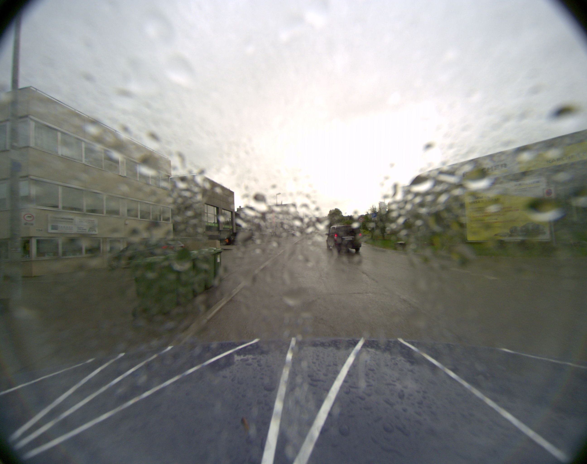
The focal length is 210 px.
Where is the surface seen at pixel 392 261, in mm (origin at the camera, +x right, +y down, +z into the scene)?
(4837, 1342, 10179)

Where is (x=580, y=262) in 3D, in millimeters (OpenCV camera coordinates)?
(11832, 1160, 8518)

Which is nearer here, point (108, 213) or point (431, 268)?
point (431, 268)

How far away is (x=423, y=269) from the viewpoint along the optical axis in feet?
27.0

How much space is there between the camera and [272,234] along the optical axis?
36.3 metres

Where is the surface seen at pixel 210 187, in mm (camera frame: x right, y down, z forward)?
(-11511, -6415, 28032)

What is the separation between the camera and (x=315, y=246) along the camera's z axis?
2054 centimetres

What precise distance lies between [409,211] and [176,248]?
3508cm

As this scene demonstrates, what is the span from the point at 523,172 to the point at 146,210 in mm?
37273

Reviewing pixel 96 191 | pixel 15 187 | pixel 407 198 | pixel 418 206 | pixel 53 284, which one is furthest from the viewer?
pixel 407 198

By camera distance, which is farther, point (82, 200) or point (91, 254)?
point (82, 200)

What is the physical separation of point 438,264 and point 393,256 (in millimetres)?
2896

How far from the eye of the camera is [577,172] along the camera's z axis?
17350 mm

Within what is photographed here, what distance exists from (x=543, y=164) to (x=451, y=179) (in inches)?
269

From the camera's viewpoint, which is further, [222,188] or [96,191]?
[222,188]

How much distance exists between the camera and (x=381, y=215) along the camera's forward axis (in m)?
24.3

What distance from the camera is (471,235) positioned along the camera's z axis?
552 inches

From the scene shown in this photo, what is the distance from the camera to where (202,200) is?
85.8 ft

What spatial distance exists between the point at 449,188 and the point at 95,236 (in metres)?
33.6

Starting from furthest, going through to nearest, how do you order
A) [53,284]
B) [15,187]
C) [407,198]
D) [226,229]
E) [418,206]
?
1. [407,198]
2. [226,229]
3. [418,206]
4. [15,187]
5. [53,284]

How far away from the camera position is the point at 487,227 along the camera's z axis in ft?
44.0

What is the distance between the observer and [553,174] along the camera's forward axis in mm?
18333

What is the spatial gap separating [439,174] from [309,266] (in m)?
24.5
